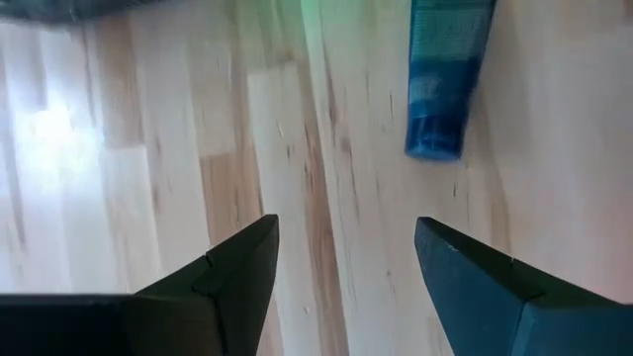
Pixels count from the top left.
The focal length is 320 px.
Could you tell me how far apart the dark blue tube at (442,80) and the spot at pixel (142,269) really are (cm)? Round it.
23
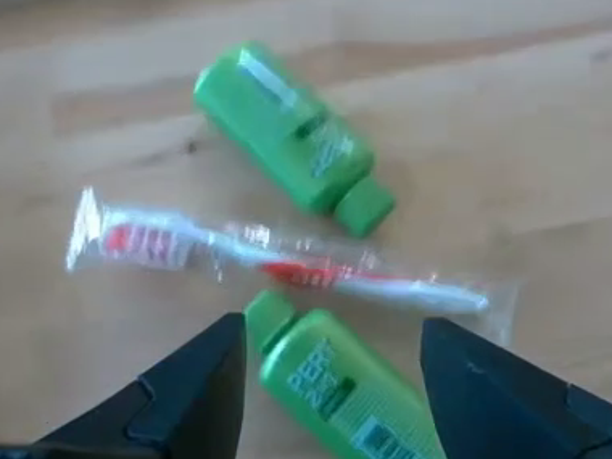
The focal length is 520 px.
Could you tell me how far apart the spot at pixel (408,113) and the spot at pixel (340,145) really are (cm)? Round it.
5
